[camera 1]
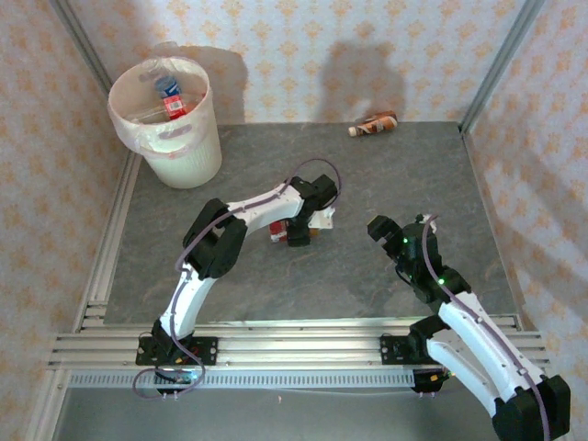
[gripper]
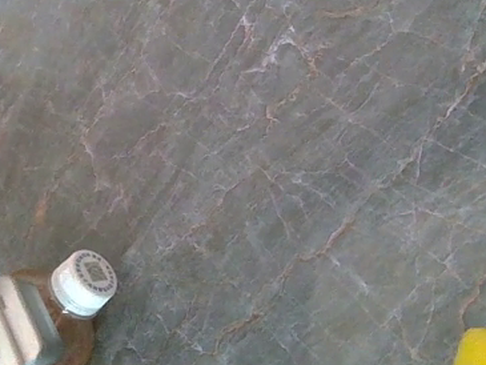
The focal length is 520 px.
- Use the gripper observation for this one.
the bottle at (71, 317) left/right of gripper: left
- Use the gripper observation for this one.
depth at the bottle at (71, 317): 268 mm
